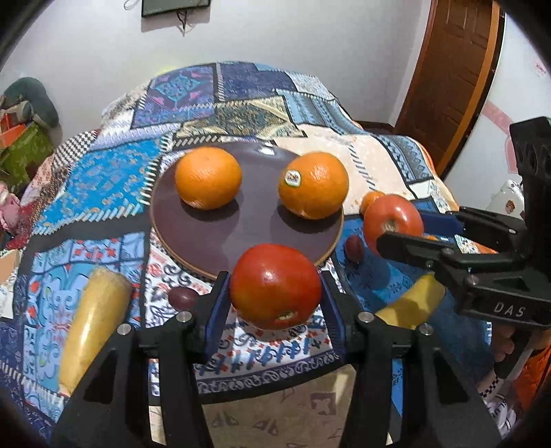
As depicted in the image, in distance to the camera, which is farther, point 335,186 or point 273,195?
point 273,195

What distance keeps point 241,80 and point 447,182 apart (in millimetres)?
1306

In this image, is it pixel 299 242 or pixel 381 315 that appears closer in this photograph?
pixel 381 315

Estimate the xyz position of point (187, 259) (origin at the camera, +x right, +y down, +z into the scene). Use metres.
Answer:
(-0.068, 0.028, 0.152)

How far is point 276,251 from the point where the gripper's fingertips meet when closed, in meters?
0.033

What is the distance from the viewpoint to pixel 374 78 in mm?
1439

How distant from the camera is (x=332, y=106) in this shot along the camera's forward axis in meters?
0.515

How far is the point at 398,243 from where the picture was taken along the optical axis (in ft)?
0.374

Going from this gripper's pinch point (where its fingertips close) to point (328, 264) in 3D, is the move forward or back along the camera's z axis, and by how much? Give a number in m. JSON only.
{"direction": "forward", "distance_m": 0.056}

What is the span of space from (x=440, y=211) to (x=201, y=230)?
330 millimetres

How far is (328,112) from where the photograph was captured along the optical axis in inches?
19.20

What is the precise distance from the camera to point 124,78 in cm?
80.6

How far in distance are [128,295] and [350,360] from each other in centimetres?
15.1

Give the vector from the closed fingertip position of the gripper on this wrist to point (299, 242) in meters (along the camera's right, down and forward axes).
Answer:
(0.021, -0.016, 0.062)

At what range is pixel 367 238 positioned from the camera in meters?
0.140

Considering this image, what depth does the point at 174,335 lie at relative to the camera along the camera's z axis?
0.062 m

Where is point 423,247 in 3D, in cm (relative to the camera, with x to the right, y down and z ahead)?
(8.6, 1.5, 10.2)

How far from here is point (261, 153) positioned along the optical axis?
0.263 metres

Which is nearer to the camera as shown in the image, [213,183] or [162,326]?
[162,326]

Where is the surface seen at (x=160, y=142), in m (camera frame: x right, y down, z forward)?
(-0.194, -0.133, 0.299)

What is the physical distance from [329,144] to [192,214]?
0.219 meters

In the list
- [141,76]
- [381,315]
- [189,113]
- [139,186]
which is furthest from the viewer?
[141,76]

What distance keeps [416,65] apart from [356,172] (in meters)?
2.154

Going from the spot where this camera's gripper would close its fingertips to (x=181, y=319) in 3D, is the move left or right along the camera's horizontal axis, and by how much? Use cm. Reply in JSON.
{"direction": "left", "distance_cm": 3.7}

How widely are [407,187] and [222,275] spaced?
0.288m

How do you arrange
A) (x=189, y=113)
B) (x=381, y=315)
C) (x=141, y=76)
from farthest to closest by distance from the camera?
(x=141, y=76) → (x=189, y=113) → (x=381, y=315)

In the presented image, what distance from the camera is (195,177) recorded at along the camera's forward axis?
168 millimetres
